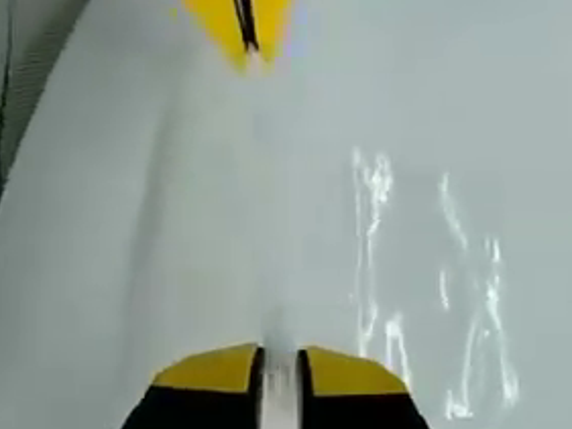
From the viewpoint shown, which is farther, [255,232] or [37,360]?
[255,232]

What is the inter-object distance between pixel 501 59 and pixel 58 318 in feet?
1.389

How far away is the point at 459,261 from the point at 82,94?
262 mm

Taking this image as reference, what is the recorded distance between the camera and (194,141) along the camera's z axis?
0.811 feet

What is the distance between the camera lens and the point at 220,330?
21.3cm

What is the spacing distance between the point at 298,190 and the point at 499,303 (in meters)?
0.158

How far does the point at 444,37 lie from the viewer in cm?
35.2

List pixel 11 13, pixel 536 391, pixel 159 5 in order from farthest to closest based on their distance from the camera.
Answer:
pixel 159 5 → pixel 536 391 → pixel 11 13

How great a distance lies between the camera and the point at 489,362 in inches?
9.68

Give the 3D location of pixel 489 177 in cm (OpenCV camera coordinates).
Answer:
(15.5, -2.3, 30.2)

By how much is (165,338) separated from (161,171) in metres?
0.093

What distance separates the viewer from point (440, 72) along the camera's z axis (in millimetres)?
331

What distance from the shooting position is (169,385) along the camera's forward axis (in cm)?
8.8

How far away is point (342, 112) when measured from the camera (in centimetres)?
28.4

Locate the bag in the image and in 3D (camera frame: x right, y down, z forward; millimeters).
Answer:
(438, 269), at (96, 37, 260)

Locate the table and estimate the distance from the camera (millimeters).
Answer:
(540, 27), 424 millimeters

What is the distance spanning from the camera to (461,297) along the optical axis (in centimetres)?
25.8

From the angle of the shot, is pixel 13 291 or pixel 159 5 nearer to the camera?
pixel 13 291

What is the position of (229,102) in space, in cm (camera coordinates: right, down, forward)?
(-3.6, -7.0, 26.3)
